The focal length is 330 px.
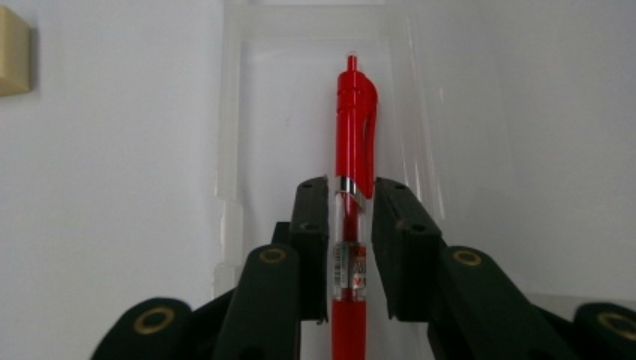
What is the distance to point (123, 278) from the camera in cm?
12.0

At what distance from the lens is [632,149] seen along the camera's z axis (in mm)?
136

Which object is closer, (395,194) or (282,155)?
(395,194)

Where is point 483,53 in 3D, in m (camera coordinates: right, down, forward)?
(0.074, -0.057, 0.145)

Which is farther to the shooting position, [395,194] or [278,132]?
[278,132]

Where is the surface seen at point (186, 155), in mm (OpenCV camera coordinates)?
(-53, -10, 131)

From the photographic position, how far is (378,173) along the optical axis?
0.429ft

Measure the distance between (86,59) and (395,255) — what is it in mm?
152

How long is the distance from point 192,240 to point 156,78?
7.1 cm

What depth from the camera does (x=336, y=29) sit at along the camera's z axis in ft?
0.478

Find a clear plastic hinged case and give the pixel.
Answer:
[228, 113]

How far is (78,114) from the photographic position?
134 mm

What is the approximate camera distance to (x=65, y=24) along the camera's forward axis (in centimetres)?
14.3

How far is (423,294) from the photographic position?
0.223 ft

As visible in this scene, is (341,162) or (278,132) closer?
(341,162)

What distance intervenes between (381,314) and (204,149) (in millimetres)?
93

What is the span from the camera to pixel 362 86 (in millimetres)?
116
